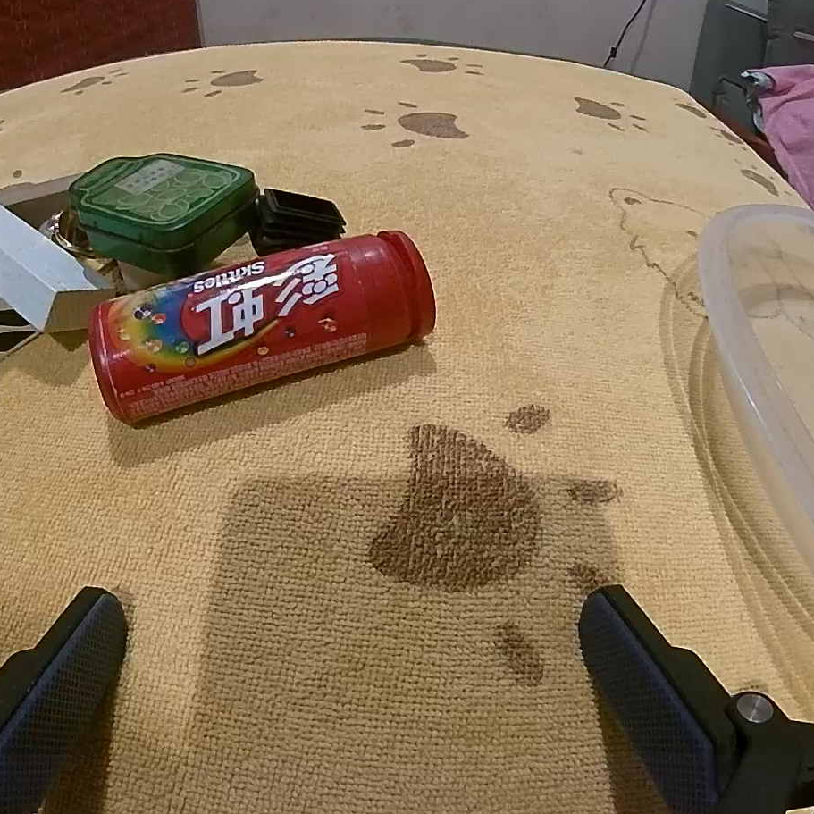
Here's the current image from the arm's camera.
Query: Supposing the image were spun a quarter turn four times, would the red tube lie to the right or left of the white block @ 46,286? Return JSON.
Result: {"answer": "right"}
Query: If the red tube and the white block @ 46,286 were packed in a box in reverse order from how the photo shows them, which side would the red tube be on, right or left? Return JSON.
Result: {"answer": "left"}
